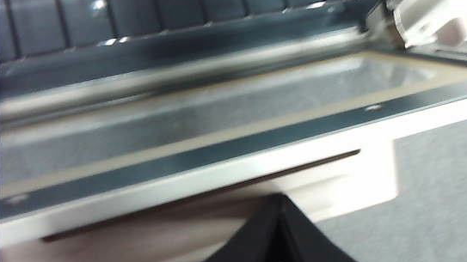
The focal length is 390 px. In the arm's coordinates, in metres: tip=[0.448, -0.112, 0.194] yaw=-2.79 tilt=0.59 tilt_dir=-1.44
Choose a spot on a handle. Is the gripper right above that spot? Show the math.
Handle: at (212, 233)
Going straight down, the gripper lands at: (246, 217)
Offset right in the picture ≈ -0.022 m
Offset up in the picture ≈ -0.004 m
Picture right, in the arm's axes = (cos(yaw), sin(yaw)) = (cos(-2.79), sin(-2.79)) = (-0.939, -0.344)
Picture up, in the arm's axes = (-sin(yaw), cos(yaw)) = (0.344, -0.939)
Move = offset right × picture right + offset up × picture up = -0.022 × (-0.939, -0.344) + (-0.004) × (0.344, -0.939) = (0.019, 0.011) m
Goal = tip + move = (0.448, -0.112) + (0.019, 0.011) = (0.467, -0.101) m
Length of the move = √(0.019² + 0.011²) = 0.022 m
Lined up (within 0.02 m)? 0.022 ≥ 0.02, so no
